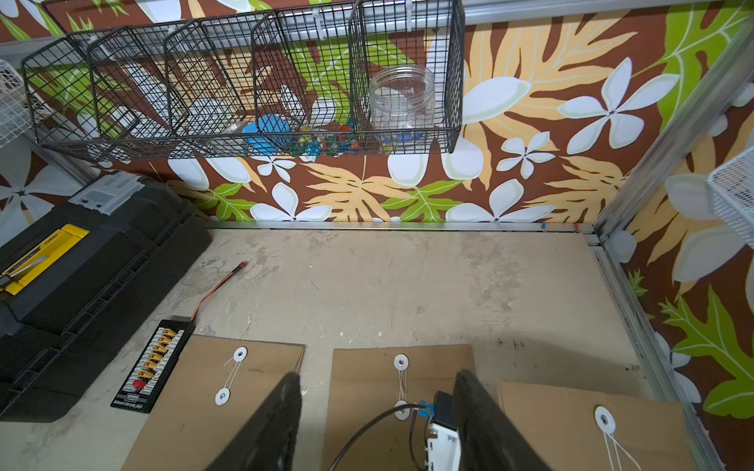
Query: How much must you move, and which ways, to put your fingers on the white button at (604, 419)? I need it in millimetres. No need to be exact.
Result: right: 247 mm; down: 207 mm; forward: 112 mm
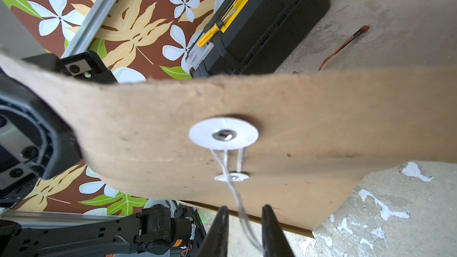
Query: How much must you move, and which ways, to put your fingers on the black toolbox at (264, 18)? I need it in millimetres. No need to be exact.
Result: right: 47 mm; up: 103 mm; forward: 407 mm
